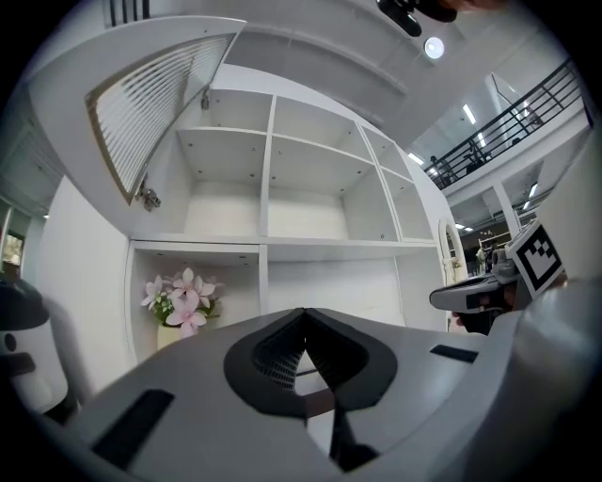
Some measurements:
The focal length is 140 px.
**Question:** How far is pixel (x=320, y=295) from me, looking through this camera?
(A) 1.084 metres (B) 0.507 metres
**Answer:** B

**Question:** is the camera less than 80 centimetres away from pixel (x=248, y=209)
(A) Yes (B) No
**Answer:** A

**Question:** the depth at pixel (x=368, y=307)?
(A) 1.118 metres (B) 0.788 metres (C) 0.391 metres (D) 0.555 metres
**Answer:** D

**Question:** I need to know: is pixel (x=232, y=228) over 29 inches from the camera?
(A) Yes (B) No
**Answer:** B

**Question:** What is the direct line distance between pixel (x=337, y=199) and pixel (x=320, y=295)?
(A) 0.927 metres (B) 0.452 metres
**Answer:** B

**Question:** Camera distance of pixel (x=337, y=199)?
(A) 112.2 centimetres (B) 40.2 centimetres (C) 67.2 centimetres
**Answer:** C

